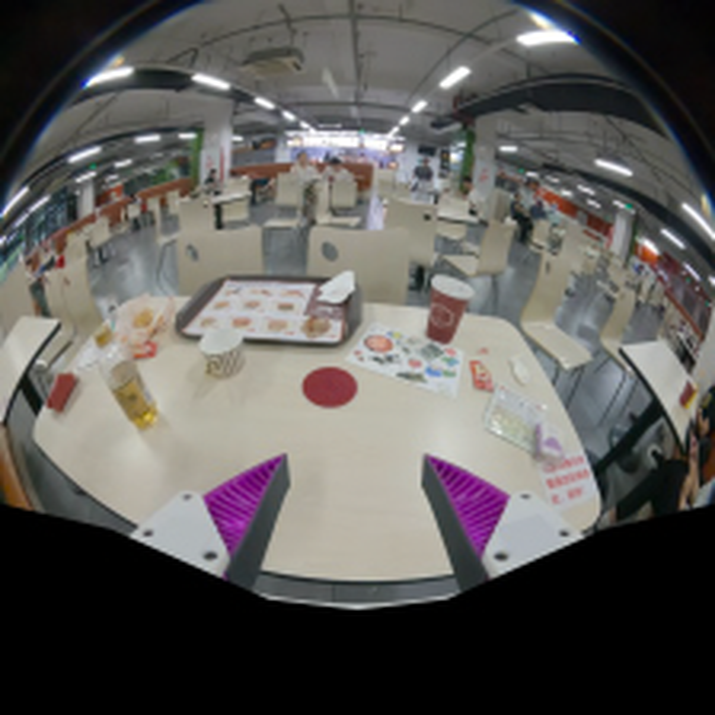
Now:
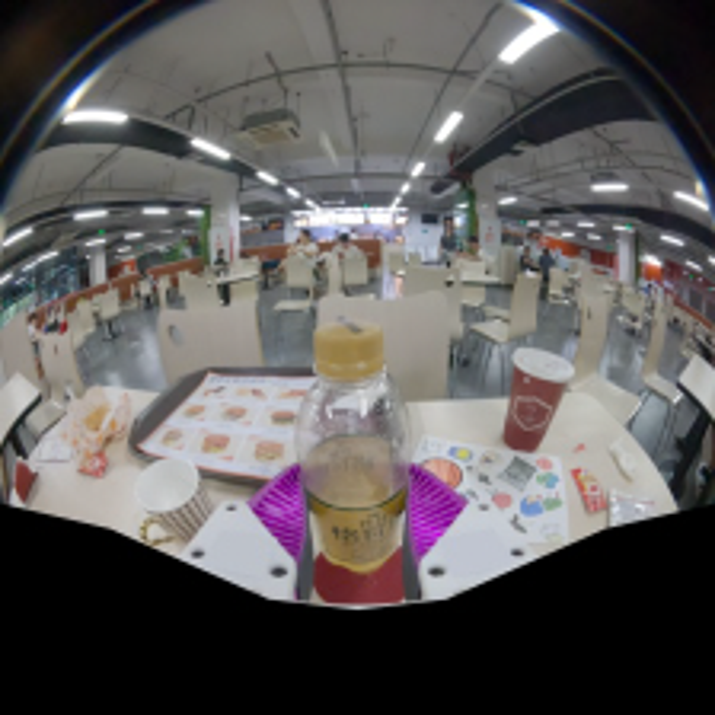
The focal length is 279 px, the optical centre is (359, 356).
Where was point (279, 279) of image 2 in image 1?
[267, 196]
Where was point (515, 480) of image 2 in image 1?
[426, 355]
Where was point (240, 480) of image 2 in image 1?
[261, 341]
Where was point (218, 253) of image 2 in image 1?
[209, 174]
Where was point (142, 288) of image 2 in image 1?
[130, 212]
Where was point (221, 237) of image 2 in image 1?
[212, 158]
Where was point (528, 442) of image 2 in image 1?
[441, 336]
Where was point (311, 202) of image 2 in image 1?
[306, 125]
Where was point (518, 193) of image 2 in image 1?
[520, 144]
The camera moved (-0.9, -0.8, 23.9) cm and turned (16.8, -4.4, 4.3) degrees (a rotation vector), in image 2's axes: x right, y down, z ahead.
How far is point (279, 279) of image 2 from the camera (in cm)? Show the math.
Same point in image 1: (267, 196)
Lens distortion: too large to triangulate
Depth by eye ≈ 621.2 cm
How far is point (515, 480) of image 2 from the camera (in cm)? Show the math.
Same point in image 1: (426, 355)
Lens distortion: too large to triangulate
Depth by eye ≈ 27.4 cm
